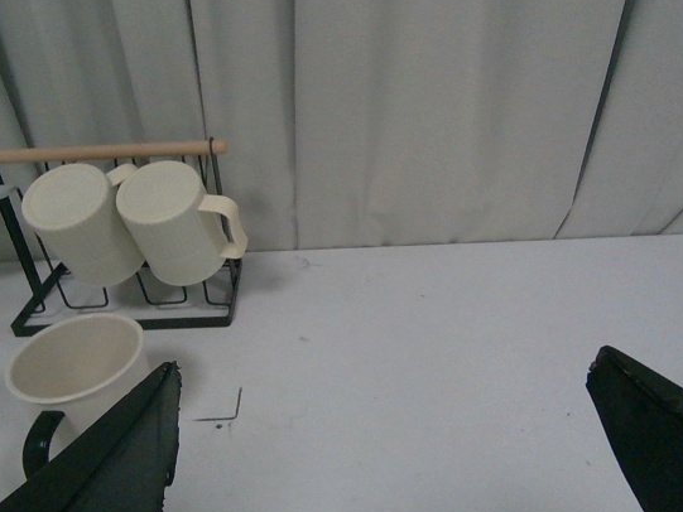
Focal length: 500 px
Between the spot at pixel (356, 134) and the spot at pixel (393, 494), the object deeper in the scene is the spot at pixel (356, 134).
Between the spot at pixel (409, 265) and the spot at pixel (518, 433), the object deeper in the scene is the spot at pixel (409, 265).
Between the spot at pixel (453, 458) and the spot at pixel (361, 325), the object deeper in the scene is the spot at pixel (361, 325).
